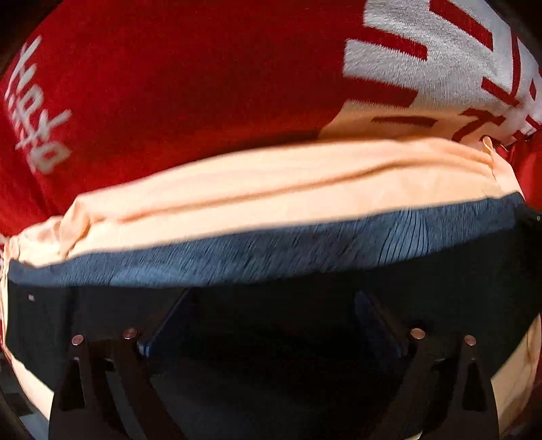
### At which pixel can you see the pants, and how far away, in inches?
(271, 250), 5.5 inches

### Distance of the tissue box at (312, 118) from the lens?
The camera can't see the tissue box from here.

